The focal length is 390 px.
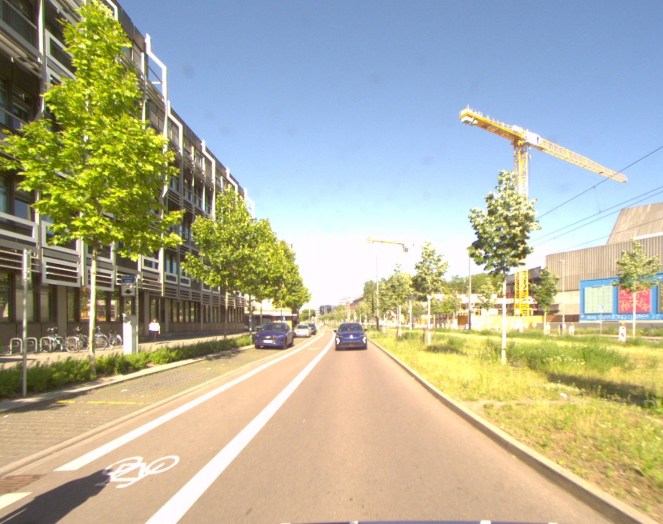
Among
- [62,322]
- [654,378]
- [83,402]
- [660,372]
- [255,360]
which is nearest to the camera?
[83,402]

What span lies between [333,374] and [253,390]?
3.28m

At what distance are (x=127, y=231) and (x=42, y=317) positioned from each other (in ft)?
36.7

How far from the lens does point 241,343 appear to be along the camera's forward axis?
2286 cm

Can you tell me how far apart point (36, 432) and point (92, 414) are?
1230 millimetres

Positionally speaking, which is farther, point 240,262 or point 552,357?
point 240,262

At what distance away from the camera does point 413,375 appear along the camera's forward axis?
10.8 metres

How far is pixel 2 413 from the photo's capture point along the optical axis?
23.0 ft

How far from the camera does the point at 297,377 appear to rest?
11757mm

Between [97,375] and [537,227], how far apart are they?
13.4m

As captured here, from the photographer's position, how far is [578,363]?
10.4 meters

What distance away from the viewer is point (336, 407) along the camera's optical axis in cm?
739

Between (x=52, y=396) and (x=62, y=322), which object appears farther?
(x=62, y=322)

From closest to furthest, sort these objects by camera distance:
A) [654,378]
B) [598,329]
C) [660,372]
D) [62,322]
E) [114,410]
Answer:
[114,410]
[654,378]
[660,372]
[62,322]
[598,329]

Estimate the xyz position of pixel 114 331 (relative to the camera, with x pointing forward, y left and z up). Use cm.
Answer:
(2334, 1265, -416)

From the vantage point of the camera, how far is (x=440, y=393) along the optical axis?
314 inches

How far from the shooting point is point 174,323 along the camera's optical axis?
35802 millimetres

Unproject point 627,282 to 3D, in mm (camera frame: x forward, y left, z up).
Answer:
(22333, -17694, -1213)

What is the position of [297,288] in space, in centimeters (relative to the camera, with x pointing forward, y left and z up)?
(4170, 348, -294)

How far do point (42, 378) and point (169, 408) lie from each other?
2.88 meters

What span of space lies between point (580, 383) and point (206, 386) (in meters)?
9.43

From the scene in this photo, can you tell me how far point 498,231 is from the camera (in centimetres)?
1182

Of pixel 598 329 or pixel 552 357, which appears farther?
pixel 598 329
